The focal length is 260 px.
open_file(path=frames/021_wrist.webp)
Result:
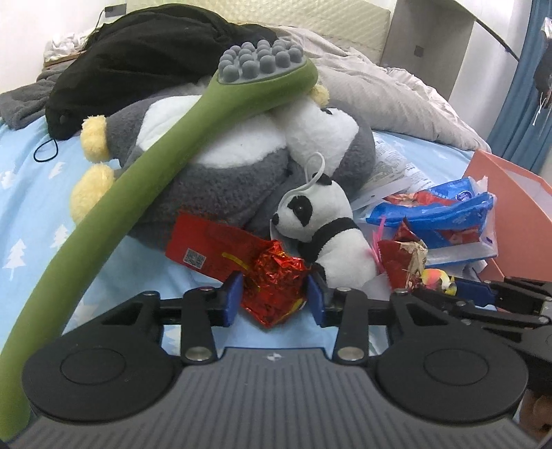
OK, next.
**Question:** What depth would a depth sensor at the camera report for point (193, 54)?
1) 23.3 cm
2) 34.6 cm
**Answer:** 2

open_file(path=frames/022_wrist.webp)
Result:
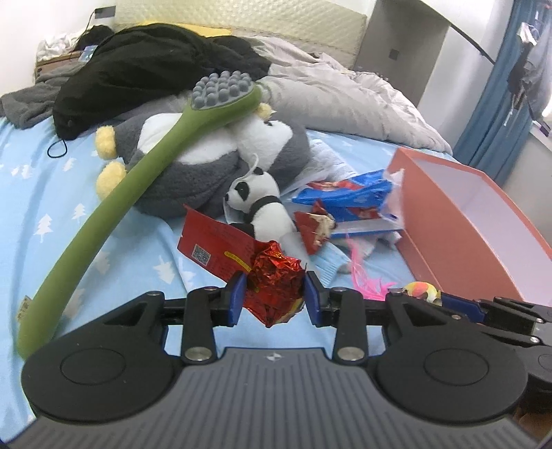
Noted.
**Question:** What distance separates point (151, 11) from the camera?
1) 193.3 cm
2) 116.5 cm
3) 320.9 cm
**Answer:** 2

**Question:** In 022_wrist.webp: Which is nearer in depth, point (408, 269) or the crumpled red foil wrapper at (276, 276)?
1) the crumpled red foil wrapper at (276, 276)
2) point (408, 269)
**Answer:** 1

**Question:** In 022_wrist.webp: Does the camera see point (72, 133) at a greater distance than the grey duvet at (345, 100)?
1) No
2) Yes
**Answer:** 1

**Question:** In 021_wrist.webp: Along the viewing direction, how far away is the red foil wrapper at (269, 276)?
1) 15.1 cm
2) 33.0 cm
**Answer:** 1

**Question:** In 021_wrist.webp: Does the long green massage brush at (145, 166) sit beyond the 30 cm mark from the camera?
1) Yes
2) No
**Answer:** 2

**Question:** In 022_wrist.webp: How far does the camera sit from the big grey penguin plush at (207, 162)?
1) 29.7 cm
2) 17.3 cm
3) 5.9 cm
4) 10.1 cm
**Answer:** 1

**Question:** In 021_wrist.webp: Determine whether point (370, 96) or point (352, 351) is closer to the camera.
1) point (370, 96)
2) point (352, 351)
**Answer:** 2

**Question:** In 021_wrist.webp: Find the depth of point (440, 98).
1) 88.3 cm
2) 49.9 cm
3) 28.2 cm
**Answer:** 1

